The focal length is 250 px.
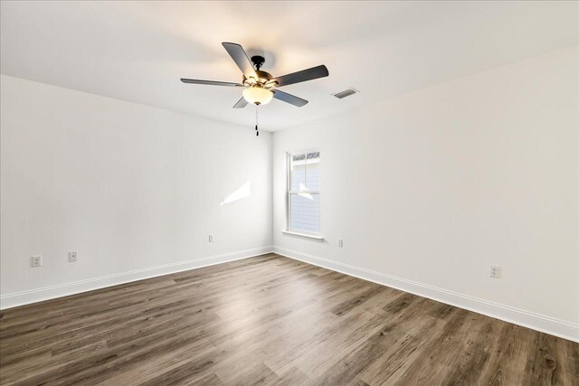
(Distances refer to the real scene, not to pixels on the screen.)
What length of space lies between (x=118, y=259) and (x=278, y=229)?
109 inches

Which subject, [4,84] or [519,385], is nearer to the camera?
[519,385]

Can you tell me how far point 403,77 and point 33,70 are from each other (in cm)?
401

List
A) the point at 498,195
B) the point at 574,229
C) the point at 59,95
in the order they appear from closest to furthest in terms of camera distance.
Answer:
1. the point at 574,229
2. the point at 498,195
3. the point at 59,95

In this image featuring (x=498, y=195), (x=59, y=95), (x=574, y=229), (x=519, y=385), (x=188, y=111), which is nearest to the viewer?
(x=519, y=385)

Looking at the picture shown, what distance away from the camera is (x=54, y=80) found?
288 centimetres

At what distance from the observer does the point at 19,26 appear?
1.94 m

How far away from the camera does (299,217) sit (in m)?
4.83

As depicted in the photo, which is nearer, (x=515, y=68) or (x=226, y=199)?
(x=515, y=68)

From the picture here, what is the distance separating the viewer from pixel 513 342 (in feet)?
6.90

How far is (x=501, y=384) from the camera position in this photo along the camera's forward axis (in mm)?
1645

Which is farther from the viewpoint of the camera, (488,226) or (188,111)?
(188,111)

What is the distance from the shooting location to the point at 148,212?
370cm

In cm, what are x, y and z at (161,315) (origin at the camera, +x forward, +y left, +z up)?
(256, 133, -127)

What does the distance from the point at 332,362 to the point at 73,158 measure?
12.3 feet

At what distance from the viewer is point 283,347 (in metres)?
2.02

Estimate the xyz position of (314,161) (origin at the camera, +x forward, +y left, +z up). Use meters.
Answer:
(4.55, -0.46, 0.59)

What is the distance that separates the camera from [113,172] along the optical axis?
11.2ft

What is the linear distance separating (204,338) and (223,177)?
289 centimetres

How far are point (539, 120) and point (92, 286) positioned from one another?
537cm

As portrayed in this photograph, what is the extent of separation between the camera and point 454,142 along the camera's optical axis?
2.82 metres

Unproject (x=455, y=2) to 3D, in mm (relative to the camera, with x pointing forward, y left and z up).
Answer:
(1690, -1143, 1314)

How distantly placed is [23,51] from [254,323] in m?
3.35
